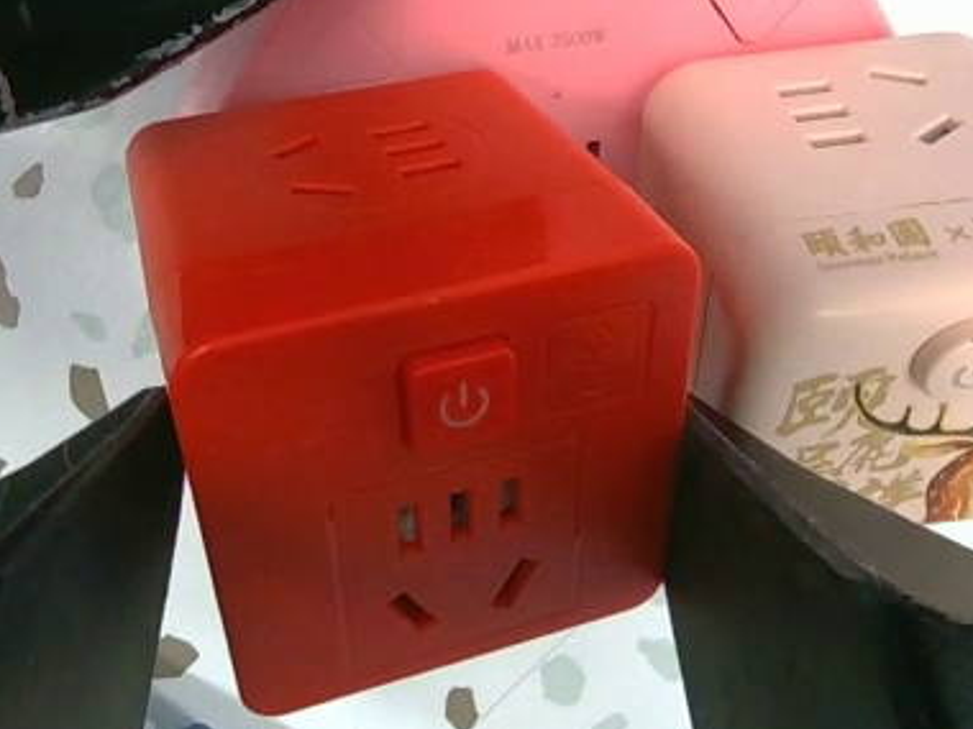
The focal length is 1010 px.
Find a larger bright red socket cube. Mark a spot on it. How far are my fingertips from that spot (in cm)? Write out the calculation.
Where the fingertips would meet: pixel (417, 413), depth ≈ 14.9 cm
Larger bright red socket cube: pixel (426, 321), depth ≈ 10.5 cm
Forward = object depth - fingertip depth = 10.5 - 14.9 = -4.4 cm
Right of the fingertips ≈ 0.1 cm
Down from the fingertips ≈ -1.5 cm
Straight-line distance = √(forward² + right² + down²) = √((-4.4)² + 0.1² + (-1.5)²) = 4.6 cm
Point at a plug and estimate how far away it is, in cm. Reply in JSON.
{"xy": [938, 287], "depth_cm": 12.0}
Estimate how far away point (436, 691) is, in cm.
25.2
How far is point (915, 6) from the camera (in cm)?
20.7
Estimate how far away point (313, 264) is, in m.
0.110
